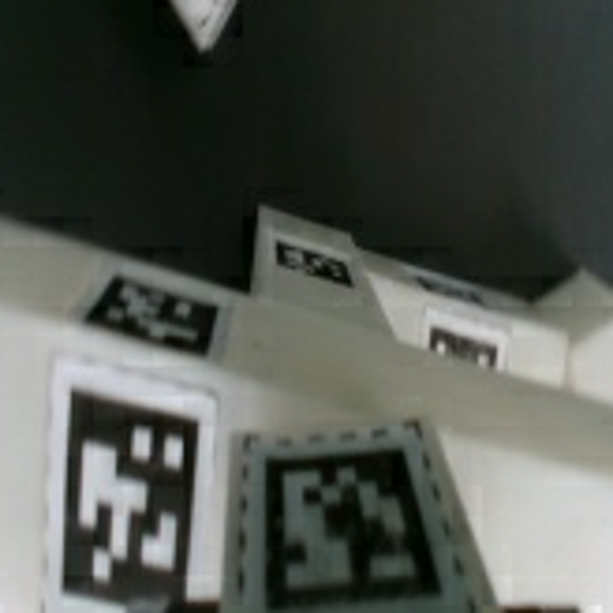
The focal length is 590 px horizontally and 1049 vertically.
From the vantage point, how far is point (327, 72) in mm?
185

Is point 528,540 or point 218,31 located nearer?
point 528,540

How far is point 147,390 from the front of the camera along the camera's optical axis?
101 mm

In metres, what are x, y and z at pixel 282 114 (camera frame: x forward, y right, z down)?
(0.186, -0.008, -0.034)

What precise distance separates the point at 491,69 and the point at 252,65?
76mm

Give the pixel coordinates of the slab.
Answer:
(446, 323)

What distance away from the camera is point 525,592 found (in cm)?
10.2

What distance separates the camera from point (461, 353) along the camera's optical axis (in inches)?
6.83

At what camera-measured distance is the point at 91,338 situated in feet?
0.330

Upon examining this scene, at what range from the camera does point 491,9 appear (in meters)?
0.186

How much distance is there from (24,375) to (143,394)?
21 millimetres

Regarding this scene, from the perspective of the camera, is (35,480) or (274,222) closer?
(35,480)

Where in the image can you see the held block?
(353, 528)

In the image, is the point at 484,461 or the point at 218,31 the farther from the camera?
the point at 218,31

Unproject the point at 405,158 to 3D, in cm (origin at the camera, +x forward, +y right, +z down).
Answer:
(19.1, 3.2, -2.7)

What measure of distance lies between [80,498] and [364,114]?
0.115 m

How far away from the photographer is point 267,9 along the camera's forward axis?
0.182m

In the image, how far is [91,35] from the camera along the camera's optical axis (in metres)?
0.179

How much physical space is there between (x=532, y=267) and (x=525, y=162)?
0.066ft
